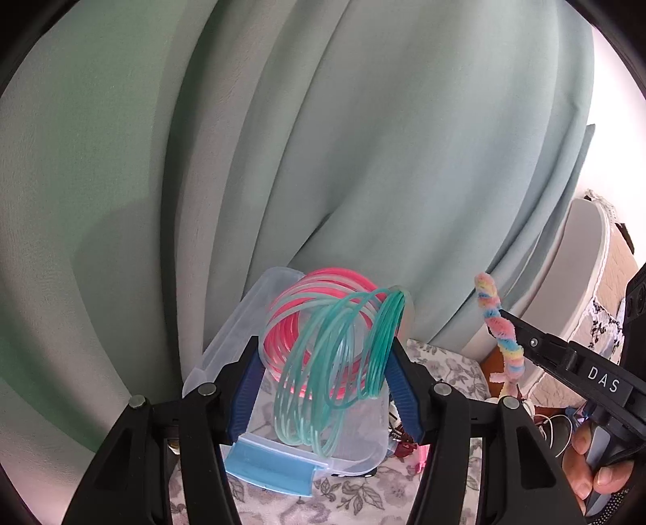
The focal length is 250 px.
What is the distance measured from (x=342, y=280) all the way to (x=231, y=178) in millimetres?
226

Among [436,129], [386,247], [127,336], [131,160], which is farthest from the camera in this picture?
[386,247]

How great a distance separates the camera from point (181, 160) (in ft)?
0.686

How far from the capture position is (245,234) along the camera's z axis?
0.346 meters

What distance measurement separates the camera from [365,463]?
0.178m

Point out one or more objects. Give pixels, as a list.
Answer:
- bangles (331,355)

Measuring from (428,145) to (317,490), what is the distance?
0.544 m

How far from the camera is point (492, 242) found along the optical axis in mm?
400

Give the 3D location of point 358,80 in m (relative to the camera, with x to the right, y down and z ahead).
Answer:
(0.057, -0.303, 0.291)

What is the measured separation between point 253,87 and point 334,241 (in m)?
0.304

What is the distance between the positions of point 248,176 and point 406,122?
0.246 meters

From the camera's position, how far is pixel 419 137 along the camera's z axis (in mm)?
317

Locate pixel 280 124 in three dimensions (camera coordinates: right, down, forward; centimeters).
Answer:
(-5.3, -19.7, 27.2)

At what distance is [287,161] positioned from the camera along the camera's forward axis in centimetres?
34.3

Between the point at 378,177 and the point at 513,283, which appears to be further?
the point at 513,283

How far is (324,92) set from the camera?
290mm

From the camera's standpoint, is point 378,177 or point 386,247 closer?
point 378,177

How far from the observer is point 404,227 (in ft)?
1.371
